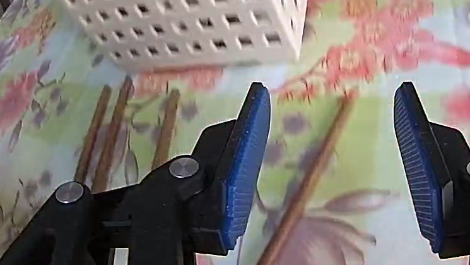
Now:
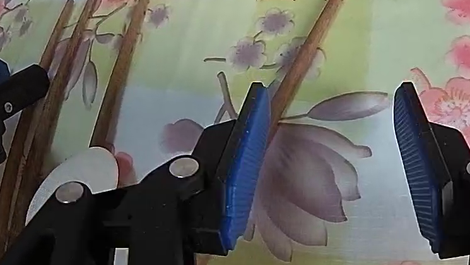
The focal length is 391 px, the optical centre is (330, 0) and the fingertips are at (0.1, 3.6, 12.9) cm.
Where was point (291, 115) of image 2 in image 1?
[310, 209]
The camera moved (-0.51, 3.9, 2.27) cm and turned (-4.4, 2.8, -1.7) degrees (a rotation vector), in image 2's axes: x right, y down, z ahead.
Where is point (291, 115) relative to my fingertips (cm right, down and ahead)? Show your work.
Match in image 1: (310, 209)
Lens distortion: too large to triangulate
Depth by eye ≈ 14.5 cm
Right of the camera = (x - centre x) · depth / focal length = (291 - 330) · 14.5 / 391 = -1.4 cm
Down from the camera = (y - centre y) · depth / focal length = (115 - 0) · 14.5 / 391 = 4.3 cm
From the fingertips = (right, down, depth) - fingertips = (-1.4, 4.3, 14.5) - (0.1, 3.6, 12.9) = (-1.5, 0.7, 1.6) cm
Would the fingertips close on that exact spot? maybe
